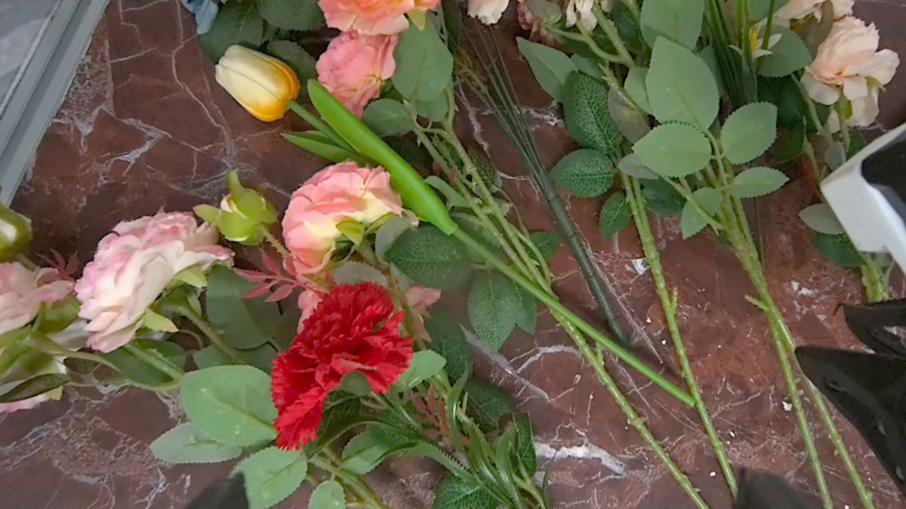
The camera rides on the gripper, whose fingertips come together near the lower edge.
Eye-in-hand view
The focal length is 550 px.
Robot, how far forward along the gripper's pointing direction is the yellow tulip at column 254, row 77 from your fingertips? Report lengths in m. Roughly 0.235 m.
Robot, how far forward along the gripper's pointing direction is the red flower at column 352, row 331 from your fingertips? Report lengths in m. Roughly 0.126 m.
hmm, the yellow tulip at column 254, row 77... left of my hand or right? Should be left.
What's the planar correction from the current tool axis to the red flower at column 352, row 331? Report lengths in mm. Move 61 mm to the left and 69 mm down.
